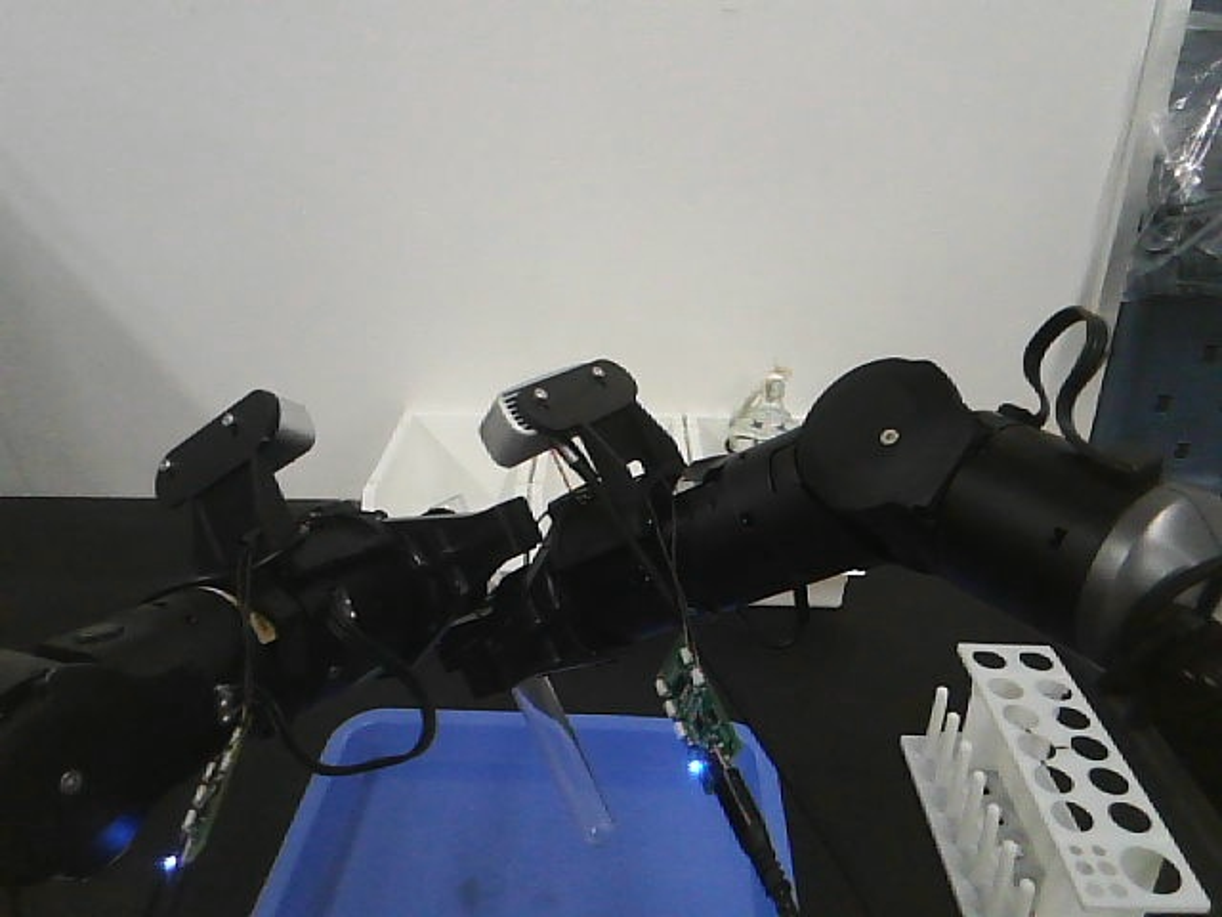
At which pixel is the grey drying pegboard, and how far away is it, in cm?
(1167, 312), 96.5 cm
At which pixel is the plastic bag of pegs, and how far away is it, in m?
(1177, 256), 0.872 m
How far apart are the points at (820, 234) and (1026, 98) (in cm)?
23.0
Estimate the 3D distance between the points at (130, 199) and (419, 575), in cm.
79.7
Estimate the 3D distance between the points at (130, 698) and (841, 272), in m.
0.855
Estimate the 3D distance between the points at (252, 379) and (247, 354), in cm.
3.1
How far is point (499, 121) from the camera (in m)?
0.930
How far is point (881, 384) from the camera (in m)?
0.317
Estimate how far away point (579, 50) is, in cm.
90.4
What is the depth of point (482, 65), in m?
0.910
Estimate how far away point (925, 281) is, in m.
0.990
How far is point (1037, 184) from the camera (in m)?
0.948
